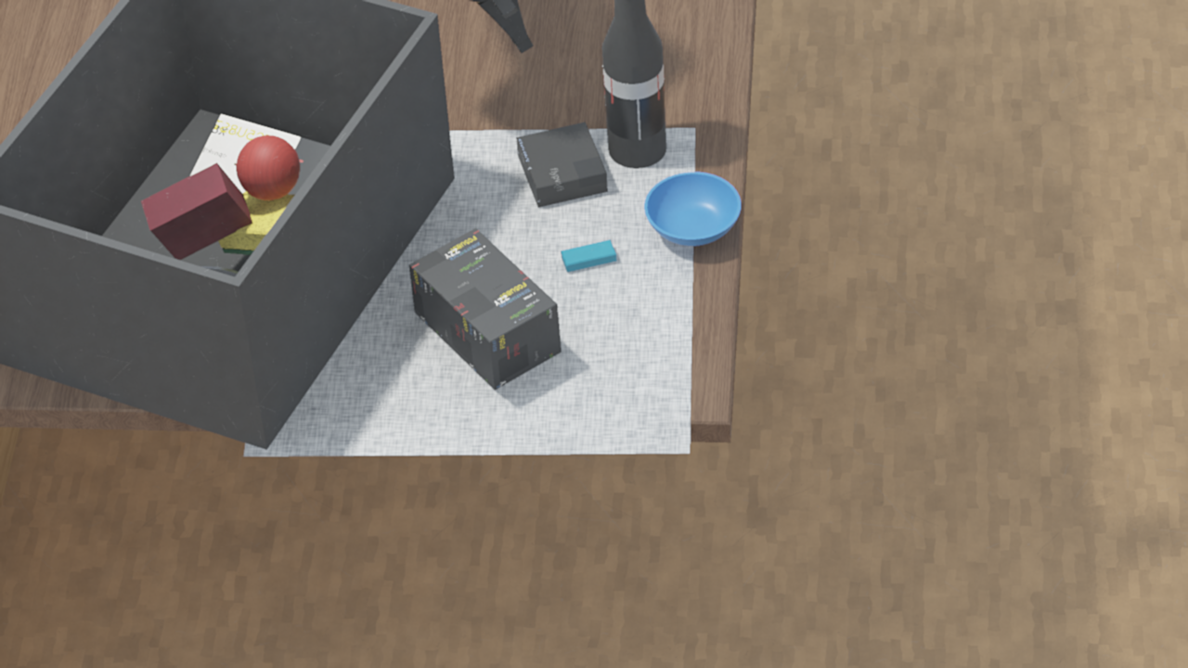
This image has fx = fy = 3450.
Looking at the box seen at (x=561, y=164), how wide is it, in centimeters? 8
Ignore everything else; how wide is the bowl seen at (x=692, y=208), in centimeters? 9
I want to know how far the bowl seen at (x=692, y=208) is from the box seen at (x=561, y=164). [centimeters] 14
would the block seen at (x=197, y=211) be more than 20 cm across no
